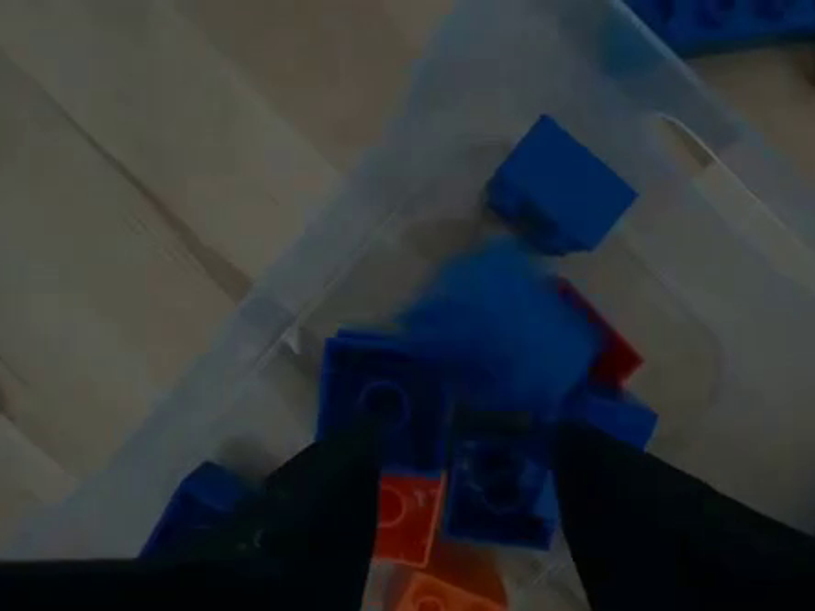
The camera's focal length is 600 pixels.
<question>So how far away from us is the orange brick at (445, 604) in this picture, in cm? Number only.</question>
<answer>17.6</answer>
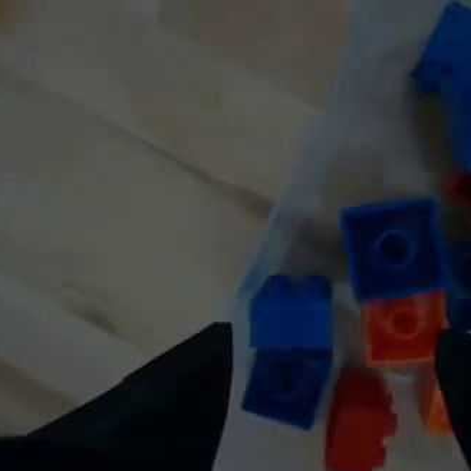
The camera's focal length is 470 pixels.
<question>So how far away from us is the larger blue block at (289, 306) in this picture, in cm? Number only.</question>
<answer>17.8</answer>
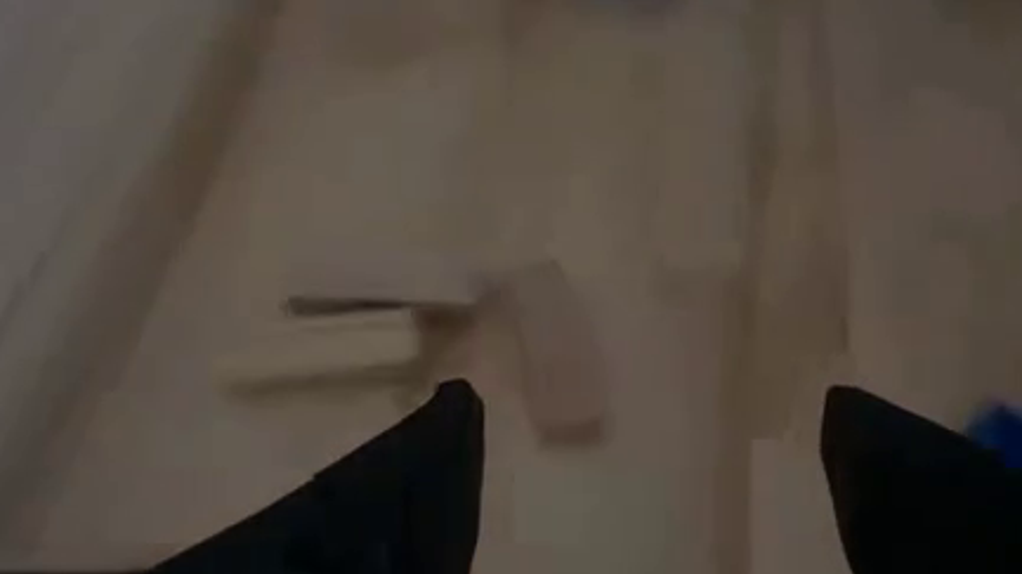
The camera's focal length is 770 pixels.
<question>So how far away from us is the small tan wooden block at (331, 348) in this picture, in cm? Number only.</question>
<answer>29.6</answer>
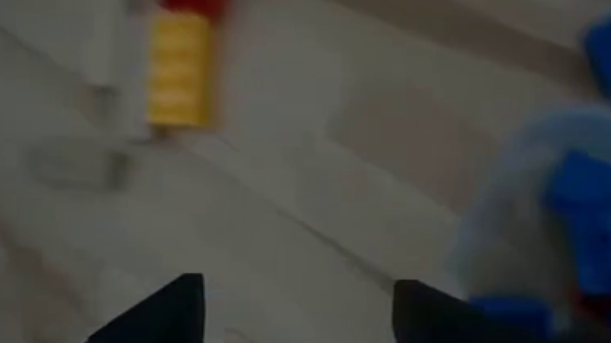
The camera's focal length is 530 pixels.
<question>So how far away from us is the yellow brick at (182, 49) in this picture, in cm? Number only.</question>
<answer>30.4</answer>
